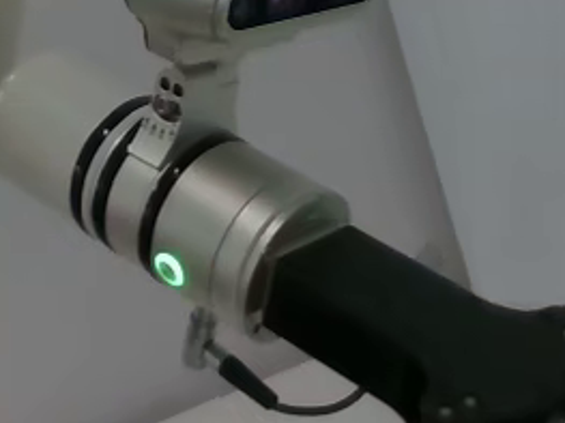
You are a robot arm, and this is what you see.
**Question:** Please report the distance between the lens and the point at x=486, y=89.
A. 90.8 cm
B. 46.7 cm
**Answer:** A

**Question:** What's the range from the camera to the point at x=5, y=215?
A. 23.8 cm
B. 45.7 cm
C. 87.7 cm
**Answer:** C

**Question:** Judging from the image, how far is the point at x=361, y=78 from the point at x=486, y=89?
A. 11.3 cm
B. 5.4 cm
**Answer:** A

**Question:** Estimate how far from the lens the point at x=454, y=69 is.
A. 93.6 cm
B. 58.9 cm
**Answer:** A

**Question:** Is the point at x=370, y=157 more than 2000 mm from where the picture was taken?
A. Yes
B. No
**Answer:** B

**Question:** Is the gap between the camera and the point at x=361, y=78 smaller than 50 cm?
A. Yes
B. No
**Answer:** B

